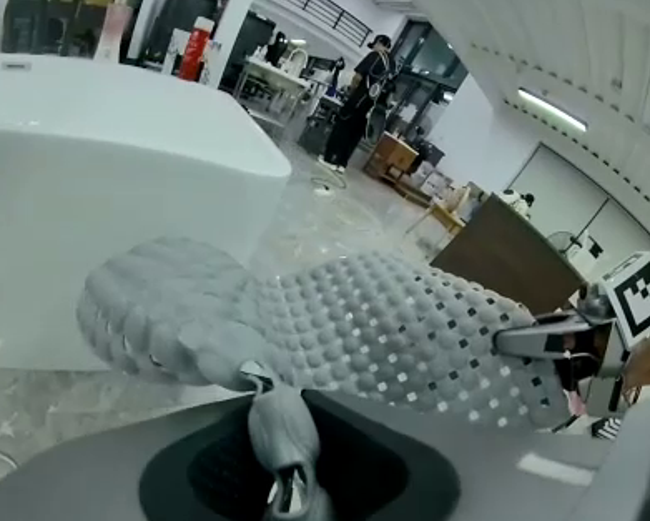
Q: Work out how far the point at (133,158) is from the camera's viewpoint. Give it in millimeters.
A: 219 mm
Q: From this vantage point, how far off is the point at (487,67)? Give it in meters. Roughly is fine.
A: 3.60 m
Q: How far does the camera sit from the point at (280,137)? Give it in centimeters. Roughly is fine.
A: 300 cm
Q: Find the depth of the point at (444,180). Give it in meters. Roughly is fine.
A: 5.23 m
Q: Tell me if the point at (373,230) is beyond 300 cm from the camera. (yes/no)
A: no
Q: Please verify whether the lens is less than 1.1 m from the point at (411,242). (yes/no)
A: no
